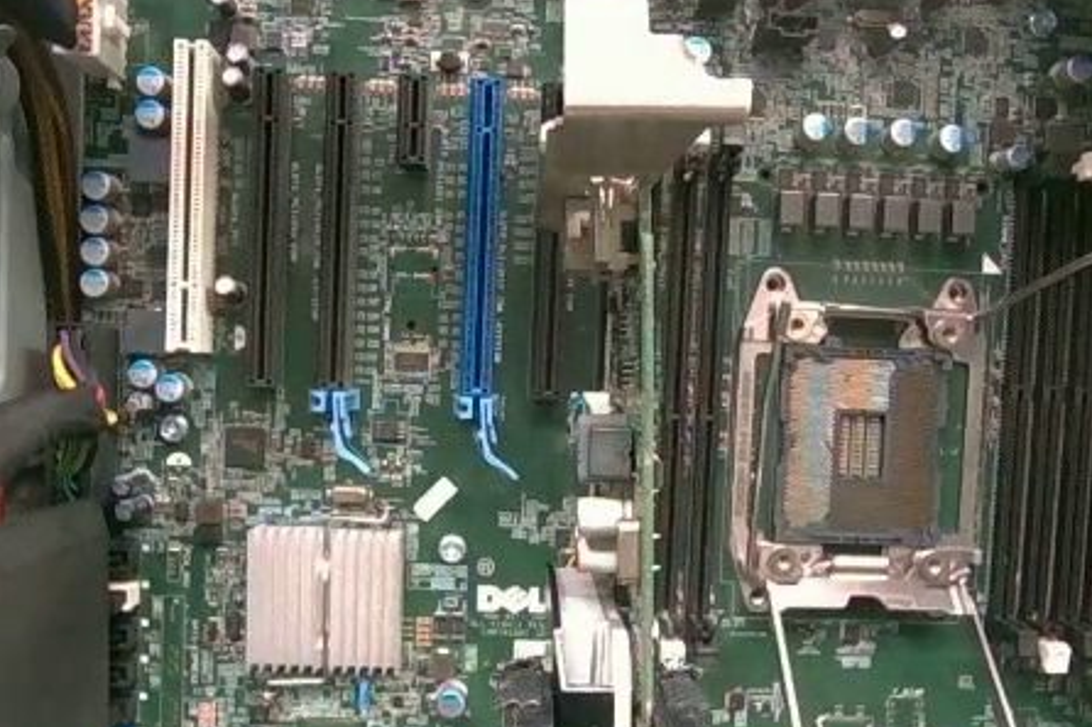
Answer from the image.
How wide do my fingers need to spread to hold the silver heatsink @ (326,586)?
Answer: 1.7 inches
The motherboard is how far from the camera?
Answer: 11.3 inches
